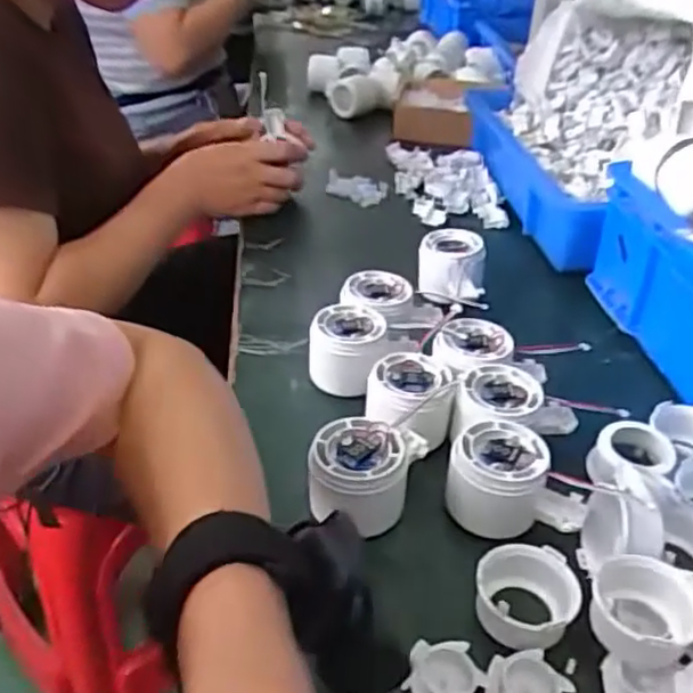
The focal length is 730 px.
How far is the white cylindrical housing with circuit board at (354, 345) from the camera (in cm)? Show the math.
Endpoints: (349, 304), (349, 398)
Physical size ≈ 7.2 cm
Size in pixels = 398 - 304 = 94 px
Depth = focal length × physical size / size in pixels = 730 × 7.2 / 94 = 55.9 cm
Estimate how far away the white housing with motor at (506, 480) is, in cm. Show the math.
Endpoints: (445, 504), (585, 504)
Physical size ≈ 8.6 cm
Size in pixels = 585 - 445 = 140 px
Depth = focal length × physical size / size in pixels = 730 × 8.6 / 140 = 44.8 cm
